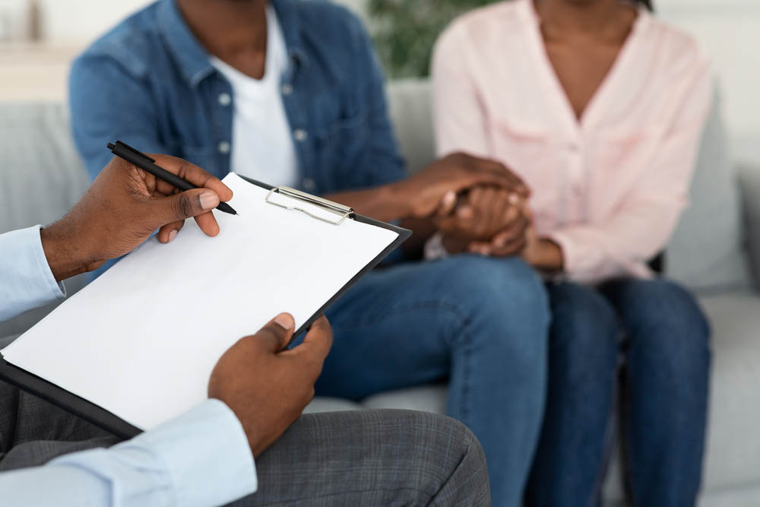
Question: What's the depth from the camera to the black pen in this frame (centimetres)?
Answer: 109.7

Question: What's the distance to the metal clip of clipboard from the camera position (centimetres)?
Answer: 113.8

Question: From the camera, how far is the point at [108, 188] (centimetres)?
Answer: 110.6

